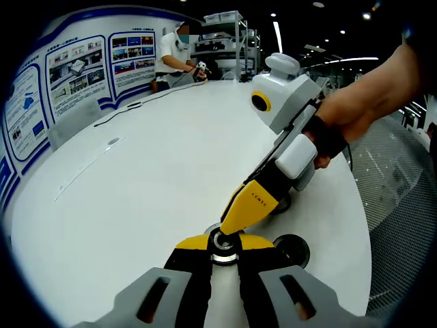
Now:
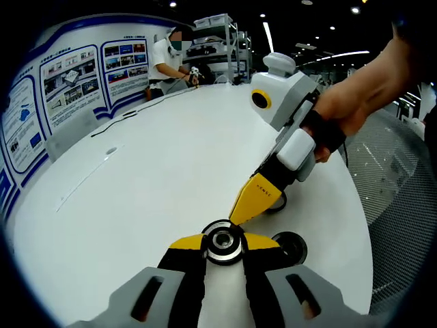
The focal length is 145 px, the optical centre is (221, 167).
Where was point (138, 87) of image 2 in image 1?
[145, 79]
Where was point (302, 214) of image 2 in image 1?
[304, 216]
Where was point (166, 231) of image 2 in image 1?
[166, 226]
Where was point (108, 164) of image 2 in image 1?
[110, 155]
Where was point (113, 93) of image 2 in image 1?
[119, 84]
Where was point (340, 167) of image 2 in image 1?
[344, 169]
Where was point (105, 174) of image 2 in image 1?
[106, 165]
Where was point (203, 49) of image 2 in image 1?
[212, 45]
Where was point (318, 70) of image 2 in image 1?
[326, 73]
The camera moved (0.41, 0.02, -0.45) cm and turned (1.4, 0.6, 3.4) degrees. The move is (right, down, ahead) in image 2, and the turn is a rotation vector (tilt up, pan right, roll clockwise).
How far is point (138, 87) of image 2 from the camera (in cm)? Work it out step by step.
Same point in image 1: (145, 79)
Lens distortion: too large to triangulate
Depth by eye ≈ 184.8 cm
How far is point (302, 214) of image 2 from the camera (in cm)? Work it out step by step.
Same point in image 1: (304, 216)
Lens distortion: too large to triangulate
Depth by eye ≈ 15.8 cm
